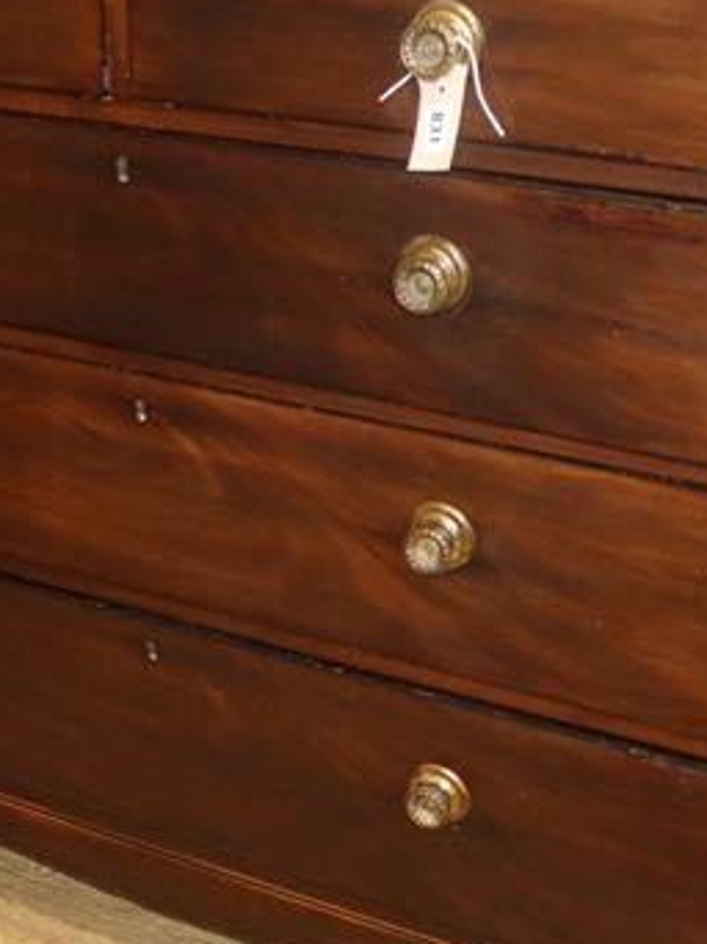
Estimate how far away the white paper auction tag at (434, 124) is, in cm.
117.0
